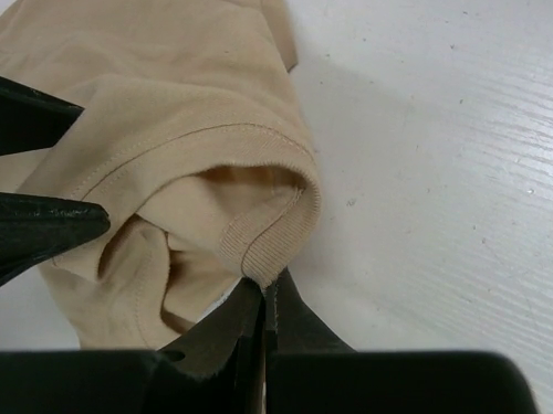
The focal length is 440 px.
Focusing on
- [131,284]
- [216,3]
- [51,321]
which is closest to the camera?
[131,284]

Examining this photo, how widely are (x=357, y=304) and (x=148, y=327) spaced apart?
10.2 centimetres

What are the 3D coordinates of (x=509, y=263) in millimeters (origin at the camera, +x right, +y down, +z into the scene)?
(105, 25, 193)

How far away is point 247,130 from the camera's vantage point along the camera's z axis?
0.145m

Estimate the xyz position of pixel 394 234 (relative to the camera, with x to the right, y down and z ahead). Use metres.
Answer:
(0.059, 0.014, 0.217)

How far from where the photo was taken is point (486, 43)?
207 millimetres

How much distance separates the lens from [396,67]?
225 mm

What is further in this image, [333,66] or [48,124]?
[333,66]

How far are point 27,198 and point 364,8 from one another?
0.629 ft

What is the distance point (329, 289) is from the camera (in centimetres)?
22.8

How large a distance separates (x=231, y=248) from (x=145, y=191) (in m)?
0.049

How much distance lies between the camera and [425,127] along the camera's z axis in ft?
0.706

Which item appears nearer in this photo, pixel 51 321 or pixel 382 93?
pixel 382 93

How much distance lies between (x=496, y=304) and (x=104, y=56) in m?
0.231

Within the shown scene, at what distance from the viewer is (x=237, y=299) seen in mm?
107

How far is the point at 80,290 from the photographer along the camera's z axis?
0.696 ft

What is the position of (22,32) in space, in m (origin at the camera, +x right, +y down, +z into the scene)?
(-0.173, -0.119, 0.300)

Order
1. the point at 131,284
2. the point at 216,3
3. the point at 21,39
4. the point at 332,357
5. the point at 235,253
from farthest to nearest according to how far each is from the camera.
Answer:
the point at 21,39, the point at 216,3, the point at 131,284, the point at 235,253, the point at 332,357

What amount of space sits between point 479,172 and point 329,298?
0.317ft

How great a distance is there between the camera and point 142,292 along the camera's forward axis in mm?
190

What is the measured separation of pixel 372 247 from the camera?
22.1 centimetres

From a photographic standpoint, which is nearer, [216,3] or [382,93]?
[382,93]

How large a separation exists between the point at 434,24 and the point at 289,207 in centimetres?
14.4
